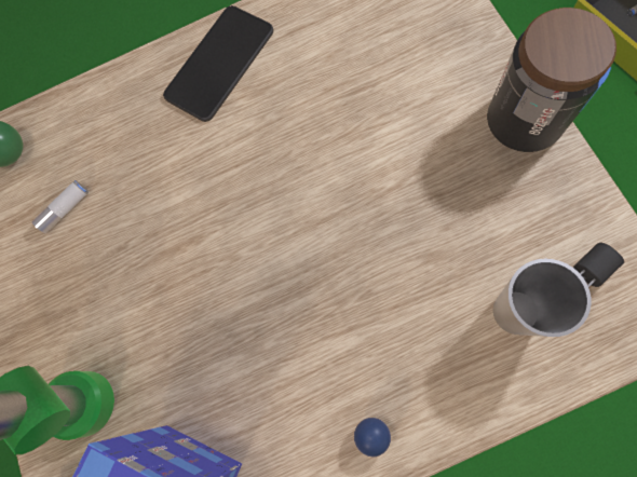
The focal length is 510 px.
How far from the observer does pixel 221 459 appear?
498mm

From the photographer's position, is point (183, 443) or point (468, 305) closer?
point (183, 443)

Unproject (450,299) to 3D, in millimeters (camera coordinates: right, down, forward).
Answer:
(140, 64, 537)

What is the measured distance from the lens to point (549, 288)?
0.482 m

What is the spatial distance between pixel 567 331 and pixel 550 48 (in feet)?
0.810

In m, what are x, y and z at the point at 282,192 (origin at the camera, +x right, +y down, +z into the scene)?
(-0.042, -0.053, 0.589)

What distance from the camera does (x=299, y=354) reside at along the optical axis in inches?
21.18

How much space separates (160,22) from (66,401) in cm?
136.5

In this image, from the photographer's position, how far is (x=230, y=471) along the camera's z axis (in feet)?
1.551

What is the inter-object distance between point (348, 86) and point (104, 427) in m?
0.476

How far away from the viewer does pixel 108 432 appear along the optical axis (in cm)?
53.7

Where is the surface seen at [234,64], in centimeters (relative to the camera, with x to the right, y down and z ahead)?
(-10.5, -21.8, 63.2)

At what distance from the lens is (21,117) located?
654 mm

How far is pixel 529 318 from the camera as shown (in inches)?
20.46

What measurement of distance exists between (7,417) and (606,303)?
0.563 metres

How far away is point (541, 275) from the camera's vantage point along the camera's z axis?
469 mm

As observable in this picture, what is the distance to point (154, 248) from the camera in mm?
587

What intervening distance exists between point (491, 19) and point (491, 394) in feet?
1.436

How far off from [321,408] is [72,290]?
0.316 metres
